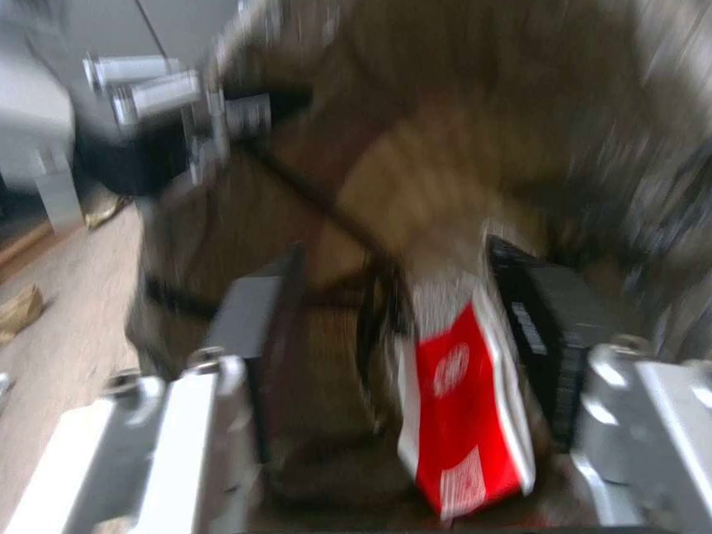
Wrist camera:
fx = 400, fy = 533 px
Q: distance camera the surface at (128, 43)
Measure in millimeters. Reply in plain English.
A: Relative to the camera, the surface at (128, 43) sits at a depth of 1654 mm.
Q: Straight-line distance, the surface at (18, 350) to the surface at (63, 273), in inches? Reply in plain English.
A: In the real scene, the surface at (18, 350) and the surface at (63, 273) are separated by 10.3 in, point to point.
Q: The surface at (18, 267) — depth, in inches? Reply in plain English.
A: The distance from the camera to the surface at (18, 267) is 60.6 in.
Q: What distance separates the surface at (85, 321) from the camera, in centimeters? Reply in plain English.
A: From the lens, the surface at (85, 321) is about 113.8 cm away.
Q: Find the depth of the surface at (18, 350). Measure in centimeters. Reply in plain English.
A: The distance from the camera to the surface at (18, 350) is 117.9 cm.
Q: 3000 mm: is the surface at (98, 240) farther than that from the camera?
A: No
